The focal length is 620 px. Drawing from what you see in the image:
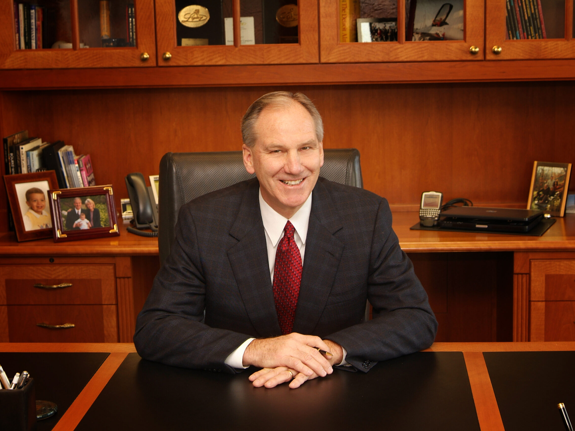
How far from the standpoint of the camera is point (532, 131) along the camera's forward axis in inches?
107

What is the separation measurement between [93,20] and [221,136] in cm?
71

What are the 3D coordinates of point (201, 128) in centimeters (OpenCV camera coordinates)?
(-39, -39, 278)

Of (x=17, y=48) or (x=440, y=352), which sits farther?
(x=17, y=48)

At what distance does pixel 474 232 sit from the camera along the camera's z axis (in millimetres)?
2333

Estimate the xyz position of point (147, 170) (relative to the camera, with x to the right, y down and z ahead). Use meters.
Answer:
(-0.63, -0.20, 2.81)

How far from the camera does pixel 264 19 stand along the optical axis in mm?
2361

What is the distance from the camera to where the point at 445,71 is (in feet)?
7.80

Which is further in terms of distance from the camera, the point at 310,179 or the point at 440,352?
the point at 310,179

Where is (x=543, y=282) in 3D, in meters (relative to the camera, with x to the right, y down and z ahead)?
(0.92, 0.24, 2.21)

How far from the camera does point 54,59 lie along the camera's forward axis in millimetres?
2401

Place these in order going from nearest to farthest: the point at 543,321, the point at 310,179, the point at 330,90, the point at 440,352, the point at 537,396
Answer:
1. the point at 537,396
2. the point at 440,352
3. the point at 310,179
4. the point at 543,321
5. the point at 330,90

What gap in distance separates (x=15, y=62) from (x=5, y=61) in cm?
4

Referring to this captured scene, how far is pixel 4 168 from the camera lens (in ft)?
8.15

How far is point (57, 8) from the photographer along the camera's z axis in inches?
94.7

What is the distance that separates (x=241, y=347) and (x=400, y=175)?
1.75 m

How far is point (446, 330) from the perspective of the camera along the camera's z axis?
2.84 meters

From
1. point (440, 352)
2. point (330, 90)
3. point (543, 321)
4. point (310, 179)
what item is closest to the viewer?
point (440, 352)

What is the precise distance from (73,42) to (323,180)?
4.28 feet

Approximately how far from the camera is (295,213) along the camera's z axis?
1.57 m

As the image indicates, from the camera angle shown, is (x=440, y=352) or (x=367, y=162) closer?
(x=440, y=352)

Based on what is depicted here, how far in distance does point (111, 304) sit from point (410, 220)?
1246 mm

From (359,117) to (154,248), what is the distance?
3.62ft
